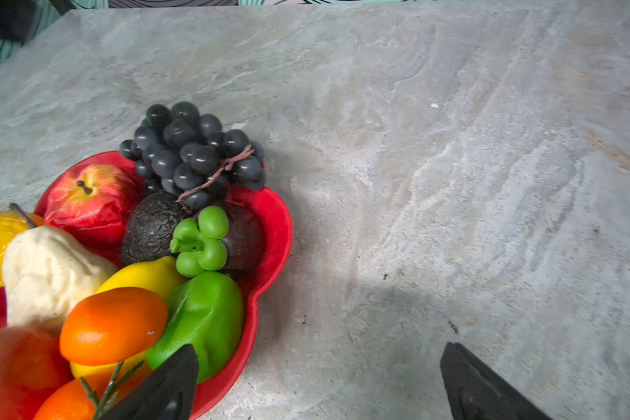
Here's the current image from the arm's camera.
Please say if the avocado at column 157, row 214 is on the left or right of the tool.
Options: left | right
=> left
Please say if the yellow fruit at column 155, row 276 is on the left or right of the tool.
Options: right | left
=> left
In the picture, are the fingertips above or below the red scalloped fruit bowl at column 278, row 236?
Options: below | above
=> below
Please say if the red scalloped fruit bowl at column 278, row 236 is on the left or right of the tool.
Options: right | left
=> left
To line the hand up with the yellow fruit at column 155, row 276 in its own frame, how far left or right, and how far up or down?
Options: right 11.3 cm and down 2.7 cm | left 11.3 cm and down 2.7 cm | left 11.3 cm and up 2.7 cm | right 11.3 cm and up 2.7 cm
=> left 11.3 cm and down 2.7 cm
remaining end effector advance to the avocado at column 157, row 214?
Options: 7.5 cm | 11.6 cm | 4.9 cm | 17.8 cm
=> 11.6 cm
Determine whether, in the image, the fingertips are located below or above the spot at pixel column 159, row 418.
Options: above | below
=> above
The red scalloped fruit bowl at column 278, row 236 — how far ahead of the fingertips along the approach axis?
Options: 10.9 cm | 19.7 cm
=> 10.9 cm
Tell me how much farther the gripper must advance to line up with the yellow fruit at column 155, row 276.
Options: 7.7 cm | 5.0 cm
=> 7.7 cm
